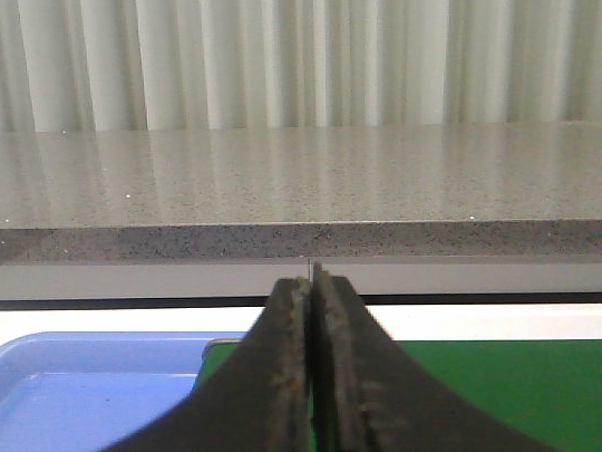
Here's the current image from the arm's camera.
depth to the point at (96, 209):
645 millimeters.
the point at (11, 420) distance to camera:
447 millimeters.
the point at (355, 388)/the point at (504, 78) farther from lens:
The point at (504, 78).
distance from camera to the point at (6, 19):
1071 millimeters.
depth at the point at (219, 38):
1041 millimeters.
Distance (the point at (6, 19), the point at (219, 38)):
427 millimeters.
